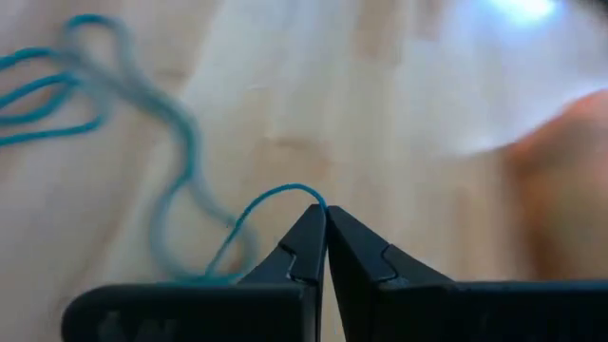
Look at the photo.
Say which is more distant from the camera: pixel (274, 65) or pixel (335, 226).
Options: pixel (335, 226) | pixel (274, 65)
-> pixel (274, 65)
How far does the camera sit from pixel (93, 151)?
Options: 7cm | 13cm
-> 13cm
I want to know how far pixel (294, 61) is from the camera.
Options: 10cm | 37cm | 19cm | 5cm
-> 19cm
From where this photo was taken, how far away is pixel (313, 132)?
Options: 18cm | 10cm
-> 18cm
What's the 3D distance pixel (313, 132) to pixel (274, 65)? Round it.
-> 5cm.
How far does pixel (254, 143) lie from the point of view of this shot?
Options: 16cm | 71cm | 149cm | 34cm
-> 16cm
